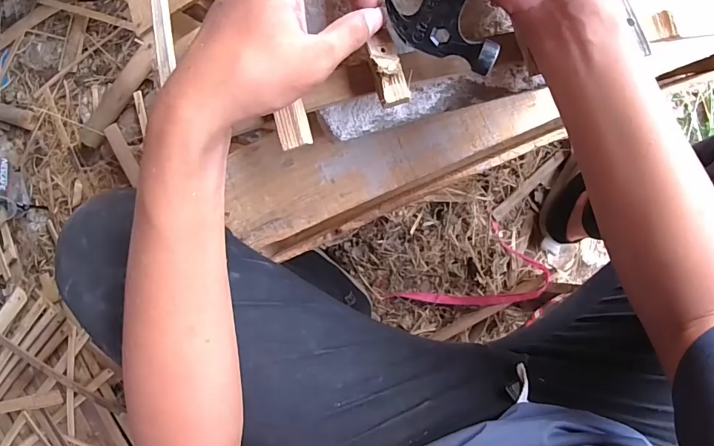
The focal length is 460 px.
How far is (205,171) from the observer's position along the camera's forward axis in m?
0.23

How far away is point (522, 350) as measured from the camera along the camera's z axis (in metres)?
0.40

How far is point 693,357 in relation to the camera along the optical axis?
0.739 feet

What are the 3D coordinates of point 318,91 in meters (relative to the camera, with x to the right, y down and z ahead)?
(-0.026, -0.085, 0.286)

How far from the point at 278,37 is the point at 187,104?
0.179 feet

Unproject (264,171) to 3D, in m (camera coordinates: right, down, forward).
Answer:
(-0.083, -0.046, 0.402)

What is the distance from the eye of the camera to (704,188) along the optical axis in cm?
22.5

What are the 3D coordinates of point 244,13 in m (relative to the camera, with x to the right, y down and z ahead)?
(-0.057, -0.102, 0.201)

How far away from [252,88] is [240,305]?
0.618 feet

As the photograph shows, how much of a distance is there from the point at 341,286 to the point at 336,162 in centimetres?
29.7

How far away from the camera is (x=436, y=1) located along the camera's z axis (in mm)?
235

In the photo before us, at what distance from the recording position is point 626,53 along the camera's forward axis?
21.5 cm

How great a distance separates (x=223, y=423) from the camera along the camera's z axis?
269mm

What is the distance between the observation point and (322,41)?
0.22 meters

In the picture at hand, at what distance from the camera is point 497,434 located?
12.30 inches
